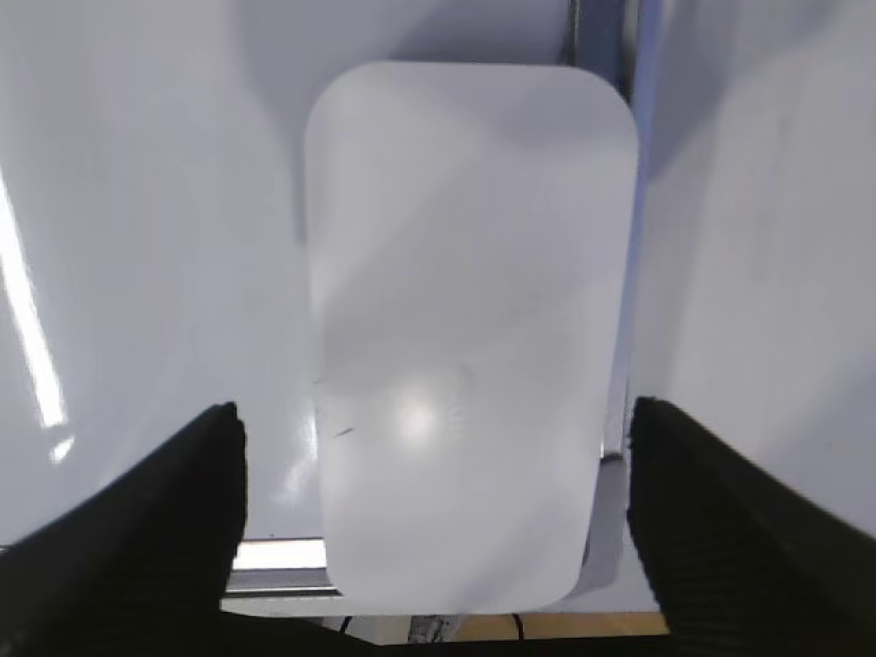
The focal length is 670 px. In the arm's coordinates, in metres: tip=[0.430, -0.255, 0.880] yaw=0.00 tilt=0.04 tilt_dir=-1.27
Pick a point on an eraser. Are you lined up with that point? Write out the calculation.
Eraser: pixel (466, 329)
Spot straight below the gripper: (431, 388)
Error right in the picture ≈ 0.007 m
Error up in the picture ≈ 0.013 m
Picture right, in the arm's axes = (cos(yaw), sin(yaw)) = (cos(0.00), sin(0.00)) = (1.000, 0.000)
Picture up, in the arm's axes = (-sin(yaw), cos(yaw)) = (0.000, 1.000)
Move = error right · picture right + error up · picture up = 0.007 · (1.000, 0.000) + 0.013 · (0.000, 1.000) = (0.007, 0.013) m
Goal = tip + move = (0.430, -0.255) + (0.007, 0.013) = (0.437, -0.242) m
Distance to move = √(0.007² + 0.013²) = 0.015 m
Lined up (within 0.02 m)? 0.015 < 0.02, so yes
